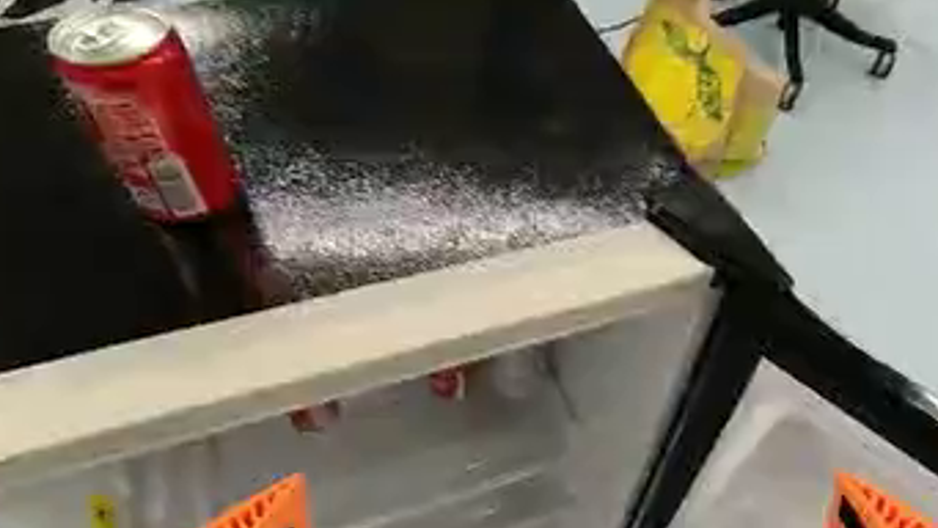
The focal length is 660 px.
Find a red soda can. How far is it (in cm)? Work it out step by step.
Pixel: (125, 59)
Edge pixels: (97, 139), (200, 87)
Size in the image = √((200 − 97)² + (139 − 87)²) = 115 px
Actual size ≈ 5.8 cm
Distance from the camera = focal length × actual size ÷ size in the image = 660 × 5.8 ÷ 115 = 33.3 cm
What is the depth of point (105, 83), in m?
0.31
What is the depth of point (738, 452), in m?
0.39
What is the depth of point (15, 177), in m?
0.40
